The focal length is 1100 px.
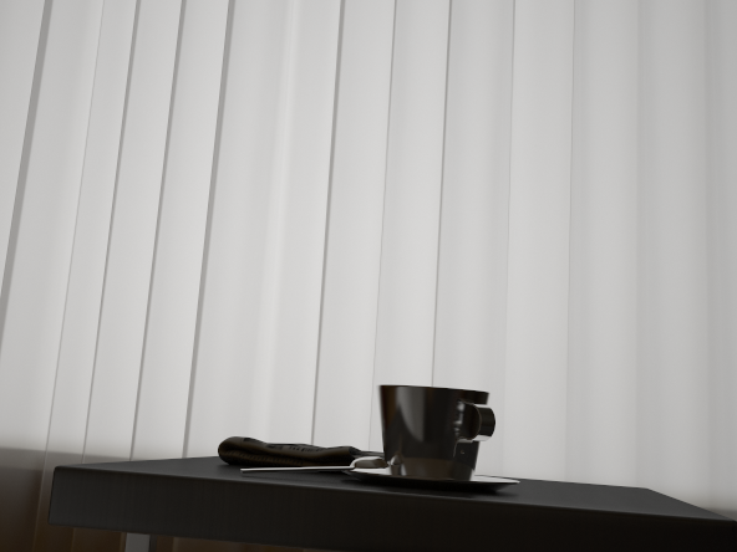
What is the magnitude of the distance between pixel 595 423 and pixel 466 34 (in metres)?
0.71

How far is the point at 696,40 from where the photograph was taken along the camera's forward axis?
6.18ft

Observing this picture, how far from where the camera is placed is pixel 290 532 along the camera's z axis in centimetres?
82

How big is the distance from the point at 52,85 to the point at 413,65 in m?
0.75

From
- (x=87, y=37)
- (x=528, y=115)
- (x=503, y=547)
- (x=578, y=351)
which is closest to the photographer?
(x=503, y=547)

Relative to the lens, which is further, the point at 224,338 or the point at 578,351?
the point at 224,338

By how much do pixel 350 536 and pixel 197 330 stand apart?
1239 mm

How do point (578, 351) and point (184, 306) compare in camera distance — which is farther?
point (184, 306)

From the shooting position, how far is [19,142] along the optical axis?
2240 millimetres

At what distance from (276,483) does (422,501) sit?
108 mm

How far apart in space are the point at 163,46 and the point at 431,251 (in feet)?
2.30

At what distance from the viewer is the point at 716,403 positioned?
5.77 ft

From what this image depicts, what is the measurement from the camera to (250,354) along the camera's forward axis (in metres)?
2.00

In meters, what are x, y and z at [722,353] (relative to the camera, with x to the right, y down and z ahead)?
(0.55, 0.12, 1.77)

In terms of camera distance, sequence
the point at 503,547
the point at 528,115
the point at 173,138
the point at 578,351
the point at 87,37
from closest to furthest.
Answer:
the point at 503,547 < the point at 578,351 < the point at 528,115 < the point at 173,138 < the point at 87,37

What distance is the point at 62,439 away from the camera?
82.2 inches

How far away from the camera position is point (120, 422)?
2.07 m

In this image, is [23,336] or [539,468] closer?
[539,468]

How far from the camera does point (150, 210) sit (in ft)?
6.98

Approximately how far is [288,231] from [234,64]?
349mm

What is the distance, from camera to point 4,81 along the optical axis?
2.25 metres

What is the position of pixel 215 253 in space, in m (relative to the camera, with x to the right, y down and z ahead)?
(-0.28, -0.04, 2.03)

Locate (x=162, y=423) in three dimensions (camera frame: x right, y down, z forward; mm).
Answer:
(-378, 269, 2040)
